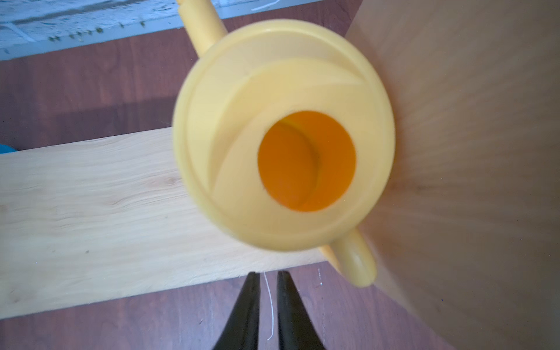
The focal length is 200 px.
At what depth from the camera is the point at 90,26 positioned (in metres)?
0.309

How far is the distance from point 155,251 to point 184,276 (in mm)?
37

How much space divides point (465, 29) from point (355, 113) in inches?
1.40

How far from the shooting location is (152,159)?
203mm

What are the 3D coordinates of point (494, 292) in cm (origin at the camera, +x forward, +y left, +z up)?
(5.9, -6.7, -3.4)

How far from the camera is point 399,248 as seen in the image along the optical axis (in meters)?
0.098

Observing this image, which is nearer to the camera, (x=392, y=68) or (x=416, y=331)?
(x=392, y=68)

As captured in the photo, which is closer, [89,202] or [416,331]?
[89,202]

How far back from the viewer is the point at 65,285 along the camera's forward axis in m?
0.188

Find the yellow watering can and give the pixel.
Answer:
[285, 136]

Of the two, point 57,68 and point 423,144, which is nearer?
point 423,144

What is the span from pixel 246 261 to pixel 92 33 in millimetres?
414

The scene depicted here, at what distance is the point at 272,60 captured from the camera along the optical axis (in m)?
0.078

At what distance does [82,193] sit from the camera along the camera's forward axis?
19.8 centimetres

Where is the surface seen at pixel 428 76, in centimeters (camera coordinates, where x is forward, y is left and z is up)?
(6.9, -5.5, 3.1)

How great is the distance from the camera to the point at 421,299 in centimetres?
8.9

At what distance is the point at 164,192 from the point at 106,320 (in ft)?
0.681

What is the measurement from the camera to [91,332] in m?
0.258
